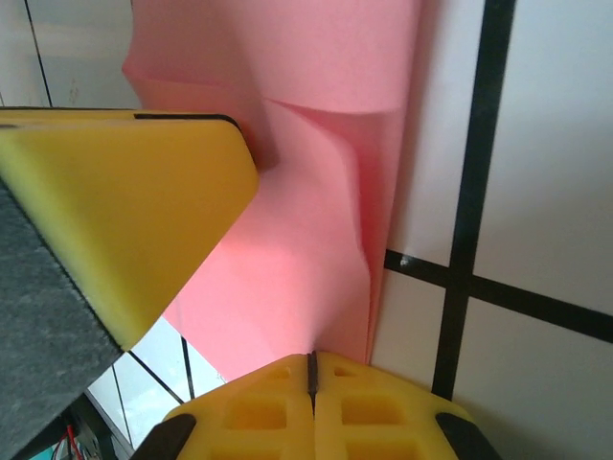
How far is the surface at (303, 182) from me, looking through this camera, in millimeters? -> 80 millimeters
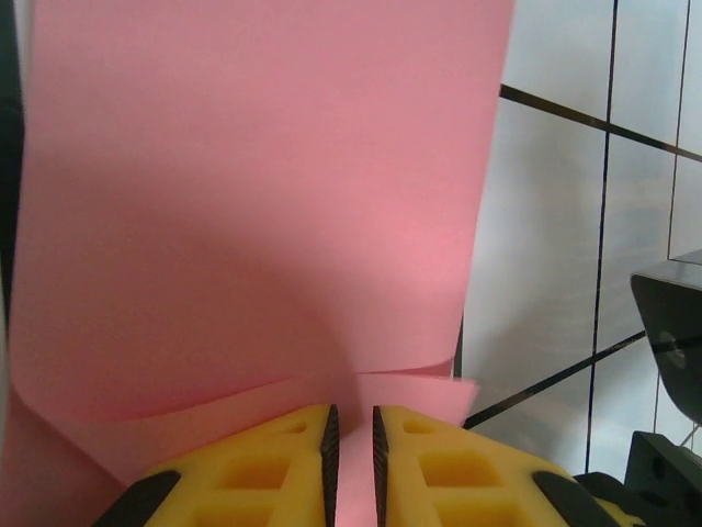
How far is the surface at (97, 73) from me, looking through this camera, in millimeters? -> 63 millimeters
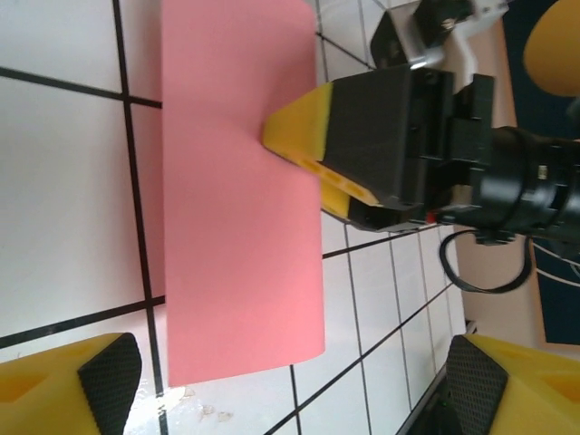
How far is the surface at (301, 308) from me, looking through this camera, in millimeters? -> 185 millimeters
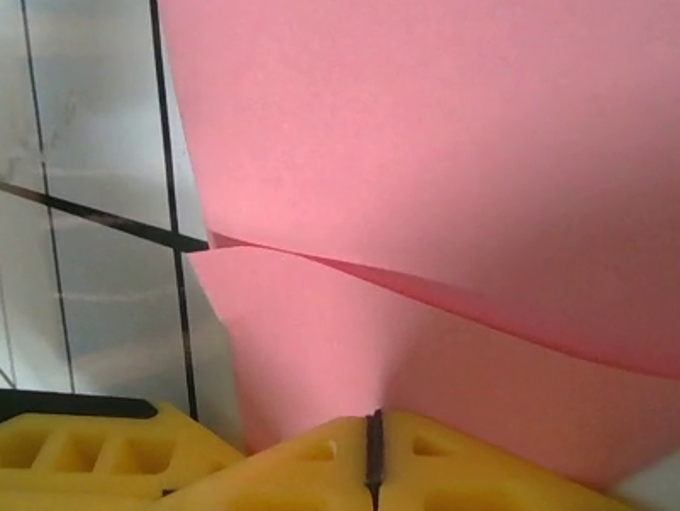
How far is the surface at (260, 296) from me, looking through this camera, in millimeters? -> 121 millimeters
